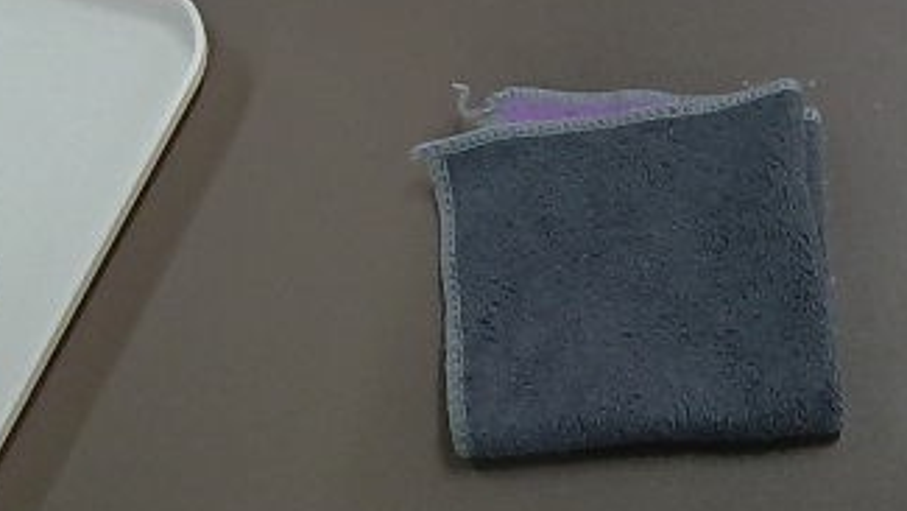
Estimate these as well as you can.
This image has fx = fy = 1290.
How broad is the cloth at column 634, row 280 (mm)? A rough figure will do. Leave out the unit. 124
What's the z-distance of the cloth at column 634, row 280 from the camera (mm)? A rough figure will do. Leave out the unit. 416
